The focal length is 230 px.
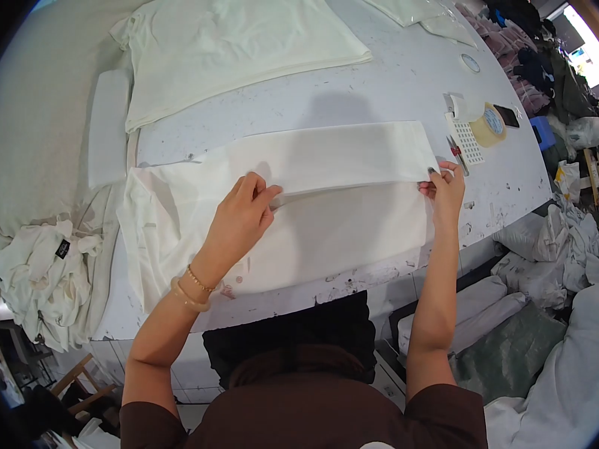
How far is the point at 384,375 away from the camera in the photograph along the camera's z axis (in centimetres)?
77.8

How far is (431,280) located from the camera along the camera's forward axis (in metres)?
0.333

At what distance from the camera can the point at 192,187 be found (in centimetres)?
36.4

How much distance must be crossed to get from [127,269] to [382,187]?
0.516 meters

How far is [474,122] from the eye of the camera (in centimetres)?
39.7

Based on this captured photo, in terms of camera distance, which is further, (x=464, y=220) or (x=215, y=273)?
(x=464, y=220)

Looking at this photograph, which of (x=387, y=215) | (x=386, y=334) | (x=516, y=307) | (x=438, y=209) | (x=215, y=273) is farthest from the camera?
(x=386, y=334)

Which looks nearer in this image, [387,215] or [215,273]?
[215,273]

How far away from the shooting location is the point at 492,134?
0.384 m

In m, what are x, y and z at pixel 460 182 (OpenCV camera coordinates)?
(0.292, -0.078, 0.340)

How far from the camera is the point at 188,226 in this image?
1.204 feet

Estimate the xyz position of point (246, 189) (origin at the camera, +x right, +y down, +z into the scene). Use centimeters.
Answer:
(-6.9, -4.6, 29.2)

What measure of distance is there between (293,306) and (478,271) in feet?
4.684

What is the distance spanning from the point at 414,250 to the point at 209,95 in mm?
519

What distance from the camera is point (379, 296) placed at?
1179 mm

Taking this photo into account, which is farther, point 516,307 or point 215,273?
point 516,307

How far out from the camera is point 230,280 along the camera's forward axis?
352mm

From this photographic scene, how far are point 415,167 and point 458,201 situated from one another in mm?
109

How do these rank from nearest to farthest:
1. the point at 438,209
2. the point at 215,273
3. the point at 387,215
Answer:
the point at 215,273 < the point at 438,209 < the point at 387,215

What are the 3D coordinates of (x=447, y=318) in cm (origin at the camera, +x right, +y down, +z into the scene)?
(24.7, 16.1, 30.5)

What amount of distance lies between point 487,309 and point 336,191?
1123mm

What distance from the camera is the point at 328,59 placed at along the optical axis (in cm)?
41.5

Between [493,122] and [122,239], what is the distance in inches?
36.48
